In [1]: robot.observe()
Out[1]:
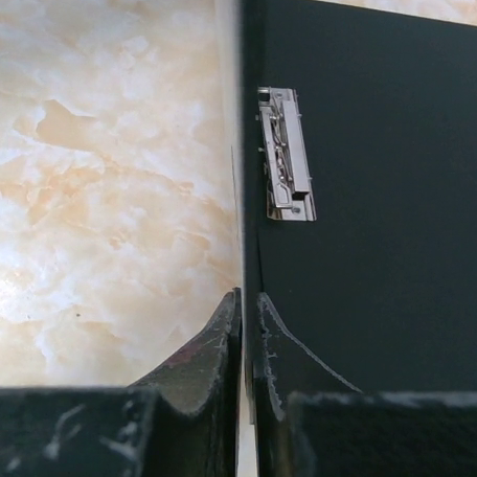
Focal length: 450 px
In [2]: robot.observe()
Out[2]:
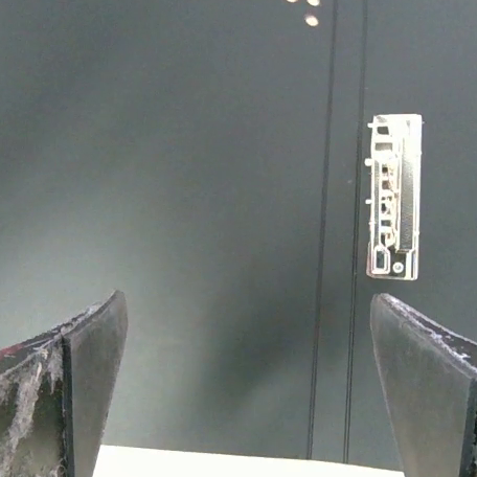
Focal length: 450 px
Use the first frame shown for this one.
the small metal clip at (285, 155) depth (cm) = 28
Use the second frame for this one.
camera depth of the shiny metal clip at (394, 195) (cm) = 26
